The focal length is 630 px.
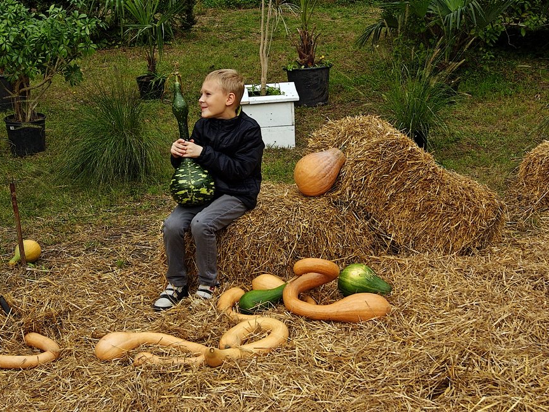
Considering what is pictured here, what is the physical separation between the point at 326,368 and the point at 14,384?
5.40 ft

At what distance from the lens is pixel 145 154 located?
6.52m

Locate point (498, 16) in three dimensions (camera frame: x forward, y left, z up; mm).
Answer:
(8558, -3062, 2593)

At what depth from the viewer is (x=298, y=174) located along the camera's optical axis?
182 inches

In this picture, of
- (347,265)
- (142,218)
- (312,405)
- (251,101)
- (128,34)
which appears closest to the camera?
(312,405)

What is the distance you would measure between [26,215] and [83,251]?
110cm

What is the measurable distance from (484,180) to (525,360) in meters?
3.40

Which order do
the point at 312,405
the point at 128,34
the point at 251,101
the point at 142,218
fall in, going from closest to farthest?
the point at 312,405, the point at 142,218, the point at 251,101, the point at 128,34

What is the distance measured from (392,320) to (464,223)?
1311 millimetres

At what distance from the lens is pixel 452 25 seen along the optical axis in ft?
27.5

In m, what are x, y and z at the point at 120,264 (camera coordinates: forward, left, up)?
(4.80, 1.17, -0.45)

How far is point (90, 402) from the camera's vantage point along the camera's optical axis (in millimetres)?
3135

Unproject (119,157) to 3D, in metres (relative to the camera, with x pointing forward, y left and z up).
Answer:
(6.39, 1.56, 0.48)

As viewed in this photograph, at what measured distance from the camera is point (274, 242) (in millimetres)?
4270

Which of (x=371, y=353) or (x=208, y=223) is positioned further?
(x=208, y=223)

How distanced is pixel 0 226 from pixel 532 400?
461cm

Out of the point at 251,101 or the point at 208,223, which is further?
the point at 251,101

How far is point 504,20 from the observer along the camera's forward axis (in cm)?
1009

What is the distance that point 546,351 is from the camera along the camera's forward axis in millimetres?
3265

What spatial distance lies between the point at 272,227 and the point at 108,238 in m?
1.73

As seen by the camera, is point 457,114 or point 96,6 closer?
point 457,114

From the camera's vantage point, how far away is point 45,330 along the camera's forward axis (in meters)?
3.88

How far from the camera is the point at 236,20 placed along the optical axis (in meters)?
14.1
